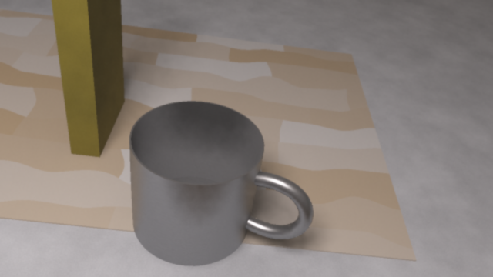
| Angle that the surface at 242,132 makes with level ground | 90 degrees |
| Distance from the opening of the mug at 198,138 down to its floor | 7.4 cm |
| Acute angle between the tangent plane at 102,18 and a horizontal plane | 90 degrees |
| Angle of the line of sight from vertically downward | 52 degrees |
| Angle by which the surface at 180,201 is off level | 90 degrees |
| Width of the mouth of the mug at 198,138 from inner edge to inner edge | 8.6 cm |
